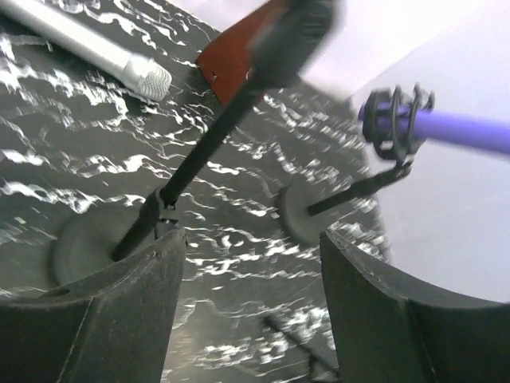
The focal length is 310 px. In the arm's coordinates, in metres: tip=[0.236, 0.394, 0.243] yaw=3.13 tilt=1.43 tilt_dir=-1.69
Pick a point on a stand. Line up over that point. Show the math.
Stand: pixel (84, 251)
Spot straight below the gripper: (108, 305)
Error right in the picture: about -0.035 m
Error up in the picture: about 0.047 m
Picture right, in the arm's axes = (cos(yaw), sin(yaw)) = (cos(3.13), sin(3.13)) = (-1.000, 0.012)
Picture up, in the arm's axes = (-sin(yaw), cos(yaw)) = (-0.012, -1.000)
Move = error right * picture right + error up * picture up = -0.035 * (-1.000, 0.012) + 0.047 * (-0.012, -1.000) = (0.034, -0.047) m
Goal = tip + move = (0.236, 0.394) + (0.034, -0.047) = (0.270, 0.347) m
Distance to move = sqrt(0.034^2 + (-0.047)^2) = 0.058 m
Already lined up (within 0.02 m)? 0.058 >= 0.02, so no
